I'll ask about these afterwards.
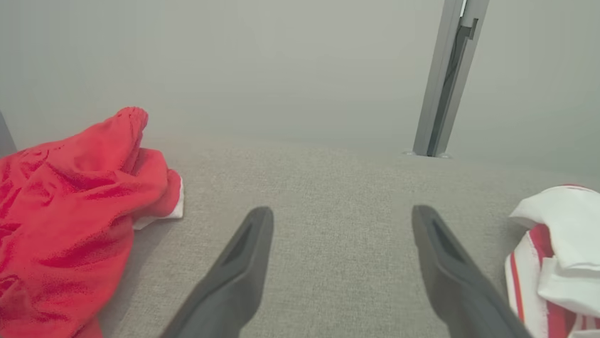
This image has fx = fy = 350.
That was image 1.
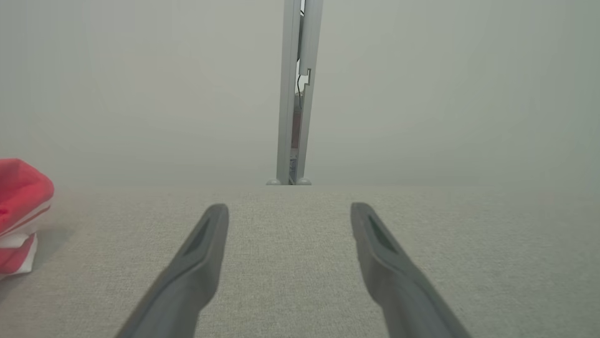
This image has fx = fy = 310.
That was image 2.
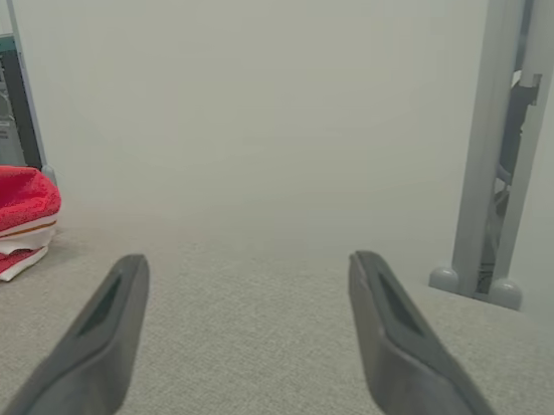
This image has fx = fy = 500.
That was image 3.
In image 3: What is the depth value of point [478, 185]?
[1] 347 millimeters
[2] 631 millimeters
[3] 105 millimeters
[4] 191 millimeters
[2]
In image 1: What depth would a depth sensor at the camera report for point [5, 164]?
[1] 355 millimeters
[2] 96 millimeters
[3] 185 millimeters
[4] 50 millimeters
[1]
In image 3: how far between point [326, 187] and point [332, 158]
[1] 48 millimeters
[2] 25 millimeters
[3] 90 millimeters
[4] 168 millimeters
[1]
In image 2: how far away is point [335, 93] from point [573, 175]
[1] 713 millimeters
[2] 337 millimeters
[1]
